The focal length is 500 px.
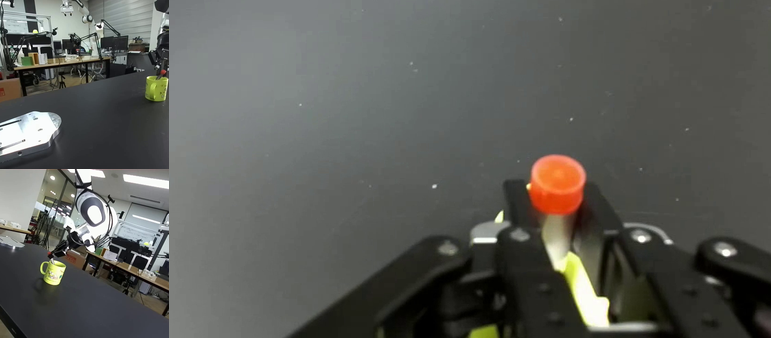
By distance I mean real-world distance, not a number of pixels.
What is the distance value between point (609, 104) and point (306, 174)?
196mm

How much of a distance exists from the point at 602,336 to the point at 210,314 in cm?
20.8

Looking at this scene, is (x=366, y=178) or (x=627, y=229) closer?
(x=627, y=229)

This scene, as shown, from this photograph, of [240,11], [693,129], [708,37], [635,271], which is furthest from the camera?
[708,37]

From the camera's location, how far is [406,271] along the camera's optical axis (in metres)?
0.11

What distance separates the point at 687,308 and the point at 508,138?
21.6 cm

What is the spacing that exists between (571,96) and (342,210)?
16.1cm

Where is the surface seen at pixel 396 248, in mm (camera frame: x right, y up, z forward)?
(-40, -43, 271)

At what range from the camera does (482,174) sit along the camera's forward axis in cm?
29.5

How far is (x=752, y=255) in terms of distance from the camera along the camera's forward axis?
120 millimetres

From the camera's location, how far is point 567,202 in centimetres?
15.5

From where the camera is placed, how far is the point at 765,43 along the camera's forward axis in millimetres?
387

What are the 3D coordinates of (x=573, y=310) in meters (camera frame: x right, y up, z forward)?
(0.019, -0.026, 0.093)

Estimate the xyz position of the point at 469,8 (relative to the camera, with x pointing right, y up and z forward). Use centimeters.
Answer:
(-0.1, 10.2, 31.5)

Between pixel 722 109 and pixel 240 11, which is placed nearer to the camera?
pixel 240 11

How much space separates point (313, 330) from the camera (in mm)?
93

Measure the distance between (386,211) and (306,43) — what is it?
104mm

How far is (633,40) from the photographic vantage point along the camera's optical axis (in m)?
0.35

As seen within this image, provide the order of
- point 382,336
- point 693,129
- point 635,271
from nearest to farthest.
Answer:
point 382,336, point 635,271, point 693,129

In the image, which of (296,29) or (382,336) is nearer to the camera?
(382,336)

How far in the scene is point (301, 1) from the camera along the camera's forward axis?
0.928 feet

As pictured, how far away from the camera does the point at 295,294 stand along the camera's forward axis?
251 millimetres

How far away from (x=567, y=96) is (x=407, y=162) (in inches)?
4.49
